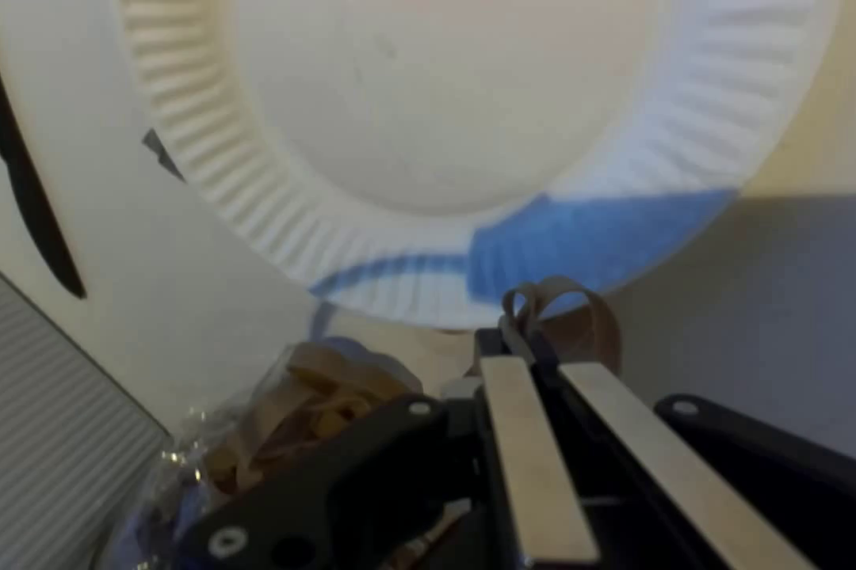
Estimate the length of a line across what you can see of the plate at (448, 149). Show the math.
Physical size ≈ 19.9 cm
Edge pixels: (176, 163), (760, 163)
Size in pixels = 760 − 176 = 584 px
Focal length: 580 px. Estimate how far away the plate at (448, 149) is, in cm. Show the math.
Distance from the camera = focal length × physical size ÷ size in pixels = 580 × 19.9 ÷ 584 = 19.8 cm
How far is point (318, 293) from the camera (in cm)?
22.9
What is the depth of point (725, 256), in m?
0.20
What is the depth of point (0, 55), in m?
0.26
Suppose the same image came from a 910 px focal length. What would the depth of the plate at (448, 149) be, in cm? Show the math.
Distance from the camera = focal length × physical size ÷ size in pixels = 910 × 19.9 ÷ 584 = 31.0 cm
